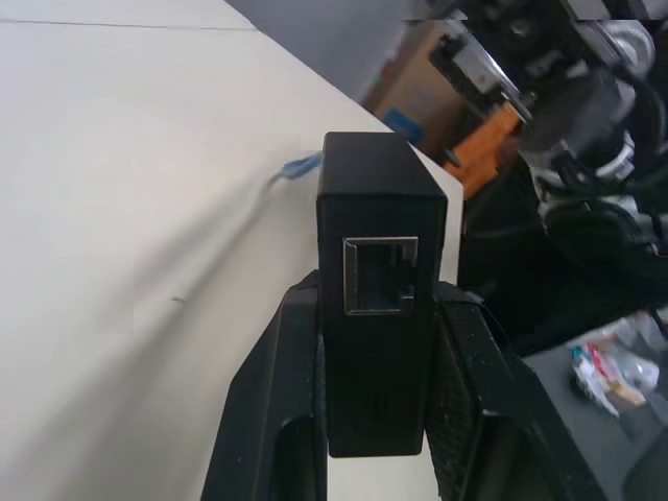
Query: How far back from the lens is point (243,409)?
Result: About 61 mm
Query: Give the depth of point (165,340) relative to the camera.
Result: About 180 mm
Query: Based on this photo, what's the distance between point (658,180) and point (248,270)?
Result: About 280 mm
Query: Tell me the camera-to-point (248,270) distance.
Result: About 240 mm
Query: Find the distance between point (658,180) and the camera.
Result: About 278 mm
